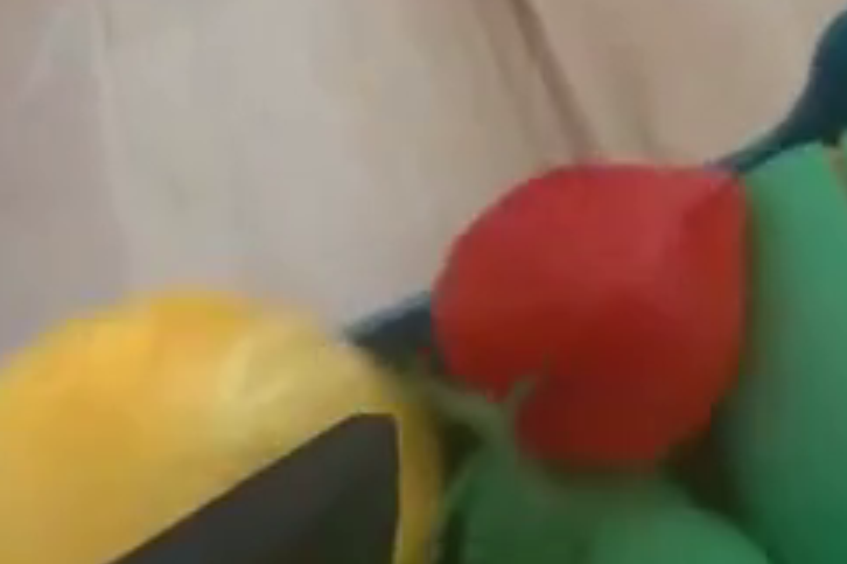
Is the red strawberry near <593, 267> less wide than 2 cm?
Answer: nope
Does the red strawberry near <593, 267> need to be pushed right or left to be horizontally centred in the photo?
Answer: left
